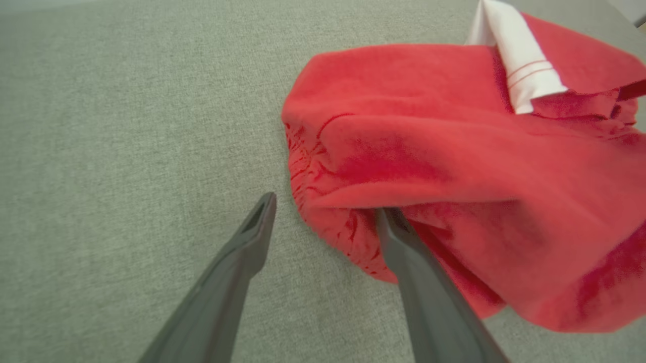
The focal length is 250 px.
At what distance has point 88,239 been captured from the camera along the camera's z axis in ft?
0.37

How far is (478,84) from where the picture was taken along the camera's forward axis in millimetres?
126

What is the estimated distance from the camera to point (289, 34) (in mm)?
190

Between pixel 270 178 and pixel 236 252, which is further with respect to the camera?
pixel 270 178

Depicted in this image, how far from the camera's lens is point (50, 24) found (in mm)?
171

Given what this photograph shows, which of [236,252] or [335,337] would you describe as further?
[335,337]

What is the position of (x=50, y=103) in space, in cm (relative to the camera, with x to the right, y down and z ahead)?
(-16.4, -4.4, 14.1)

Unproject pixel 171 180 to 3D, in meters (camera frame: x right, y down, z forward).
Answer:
(-0.078, 0.003, 0.128)

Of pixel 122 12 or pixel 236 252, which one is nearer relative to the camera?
pixel 236 252

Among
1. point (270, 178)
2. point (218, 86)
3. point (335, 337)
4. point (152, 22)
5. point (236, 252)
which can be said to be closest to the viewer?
point (236, 252)

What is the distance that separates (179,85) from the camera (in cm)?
15.5

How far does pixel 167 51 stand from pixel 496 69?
8.18 inches

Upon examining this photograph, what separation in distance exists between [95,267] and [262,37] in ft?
0.57

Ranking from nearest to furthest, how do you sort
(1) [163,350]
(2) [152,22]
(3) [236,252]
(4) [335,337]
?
(1) [163,350] < (3) [236,252] < (4) [335,337] < (2) [152,22]

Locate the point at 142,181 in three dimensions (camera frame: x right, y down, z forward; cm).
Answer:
(-9.3, 0.3, 12.6)

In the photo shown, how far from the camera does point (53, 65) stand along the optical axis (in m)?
0.15

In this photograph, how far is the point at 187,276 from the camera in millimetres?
111

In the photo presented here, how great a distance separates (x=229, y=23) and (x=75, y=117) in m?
0.12

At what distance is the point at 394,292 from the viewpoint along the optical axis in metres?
0.12

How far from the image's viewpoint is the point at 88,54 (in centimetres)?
16.2

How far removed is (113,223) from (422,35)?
0.25 meters

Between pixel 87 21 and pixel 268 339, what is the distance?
0.822ft

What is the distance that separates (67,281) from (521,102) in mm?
229
